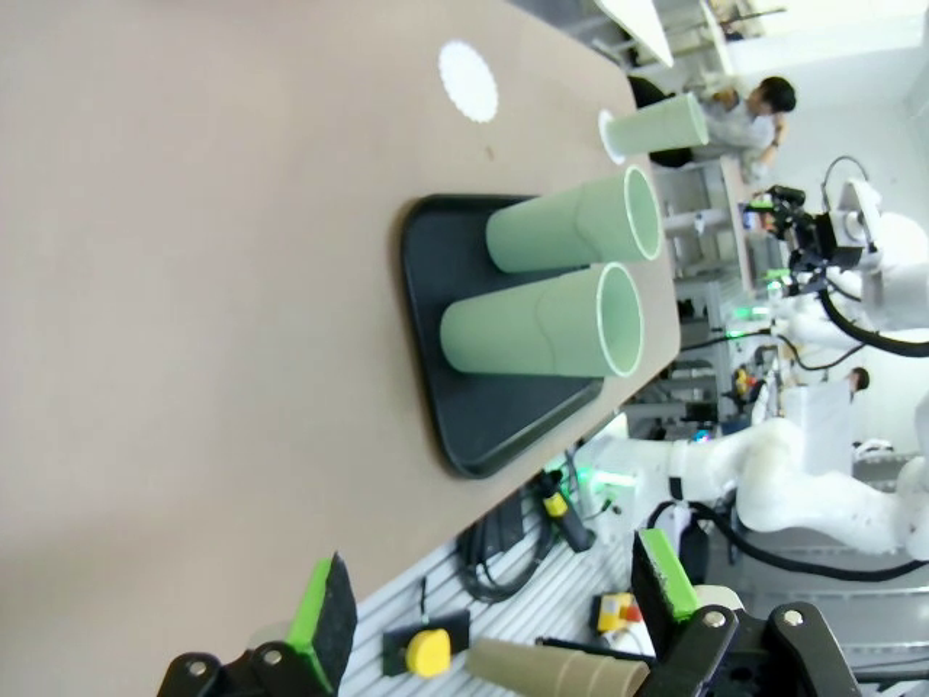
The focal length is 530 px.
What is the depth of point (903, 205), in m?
3.31
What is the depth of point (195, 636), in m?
0.27
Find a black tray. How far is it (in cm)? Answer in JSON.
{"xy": [488, 417], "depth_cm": 51.3}
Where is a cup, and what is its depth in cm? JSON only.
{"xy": [575, 325], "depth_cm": 36.7}
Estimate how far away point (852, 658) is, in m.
2.21
